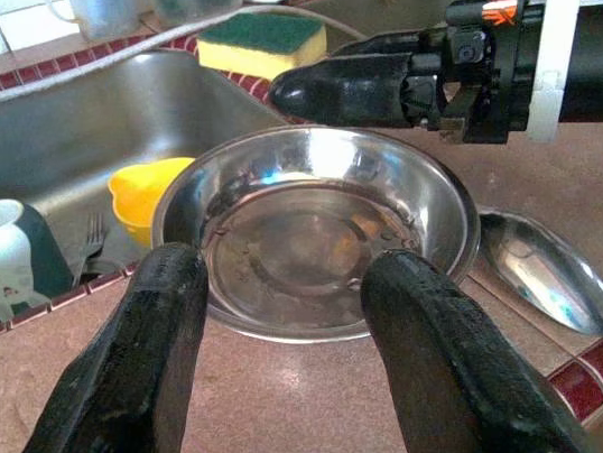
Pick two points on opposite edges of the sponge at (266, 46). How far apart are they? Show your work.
Physical size ≈ 11.3 cm
Edges: (198, 46), (325, 46)
Size in the image = 325 - 198 = 127 px
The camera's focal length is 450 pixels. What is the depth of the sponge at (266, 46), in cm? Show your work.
Distance from the camera = focal length × physical size / size in the image = 450 × 11.3 / 127 = 40.0 cm
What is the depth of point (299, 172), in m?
0.266
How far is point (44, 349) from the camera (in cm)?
20.7
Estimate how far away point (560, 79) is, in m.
0.157
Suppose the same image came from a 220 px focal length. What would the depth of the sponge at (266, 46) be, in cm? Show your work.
Distance from the camera = focal length × physical size / size in the image = 220 × 11.3 / 127 = 19.6 cm
